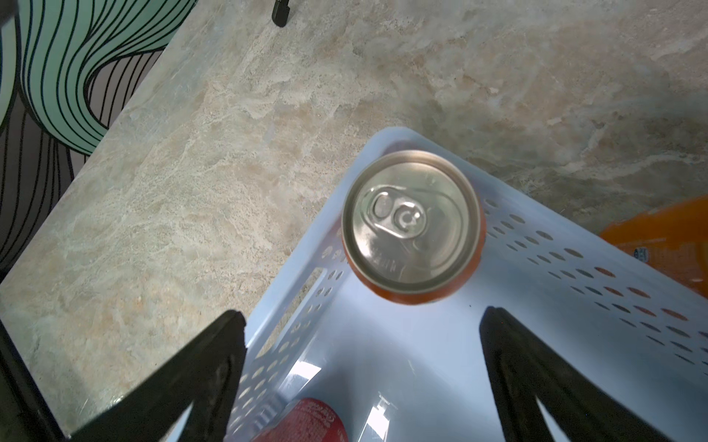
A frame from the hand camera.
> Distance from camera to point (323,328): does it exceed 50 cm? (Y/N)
N.
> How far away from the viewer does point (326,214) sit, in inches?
5.2 in.
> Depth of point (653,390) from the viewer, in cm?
15.0 cm.
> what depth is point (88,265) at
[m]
0.282 m.
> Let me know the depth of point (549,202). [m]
0.193 m.
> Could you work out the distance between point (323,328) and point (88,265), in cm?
29.1 cm.
